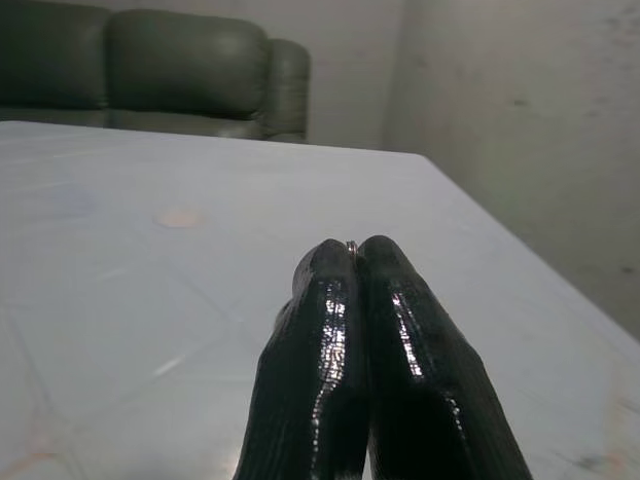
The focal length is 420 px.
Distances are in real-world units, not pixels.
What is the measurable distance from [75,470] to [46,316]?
0.126m

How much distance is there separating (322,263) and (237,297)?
9.91 inches

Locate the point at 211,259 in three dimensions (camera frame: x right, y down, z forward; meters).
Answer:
(-0.096, 0.017, 0.370)

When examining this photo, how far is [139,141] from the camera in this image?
2.741ft

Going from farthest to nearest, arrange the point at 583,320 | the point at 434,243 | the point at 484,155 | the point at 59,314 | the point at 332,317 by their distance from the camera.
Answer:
the point at 484,155
the point at 434,243
the point at 583,320
the point at 59,314
the point at 332,317

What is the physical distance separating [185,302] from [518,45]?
34.77 inches

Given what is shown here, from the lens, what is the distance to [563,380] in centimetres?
28.1

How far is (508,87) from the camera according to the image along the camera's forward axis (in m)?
0.895

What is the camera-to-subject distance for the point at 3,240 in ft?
1.179

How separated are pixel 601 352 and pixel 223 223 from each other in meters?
0.351

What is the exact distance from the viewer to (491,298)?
14.54 inches

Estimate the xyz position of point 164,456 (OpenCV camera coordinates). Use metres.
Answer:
(-0.073, 0.101, 0.197)

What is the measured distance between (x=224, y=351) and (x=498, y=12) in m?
1.008

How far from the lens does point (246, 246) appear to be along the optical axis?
40.3 cm

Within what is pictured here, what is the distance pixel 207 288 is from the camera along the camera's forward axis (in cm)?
32.8

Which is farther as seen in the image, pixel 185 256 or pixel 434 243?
pixel 434 243

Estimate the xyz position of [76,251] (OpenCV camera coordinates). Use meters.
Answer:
(-0.207, 0.009, 0.355)

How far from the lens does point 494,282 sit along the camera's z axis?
39.8cm

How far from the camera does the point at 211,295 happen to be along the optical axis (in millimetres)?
320

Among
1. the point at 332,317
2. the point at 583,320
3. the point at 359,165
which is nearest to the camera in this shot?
the point at 332,317

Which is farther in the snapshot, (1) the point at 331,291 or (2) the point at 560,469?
(2) the point at 560,469

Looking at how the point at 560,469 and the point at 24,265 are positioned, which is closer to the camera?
the point at 560,469

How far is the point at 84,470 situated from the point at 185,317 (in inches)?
4.61
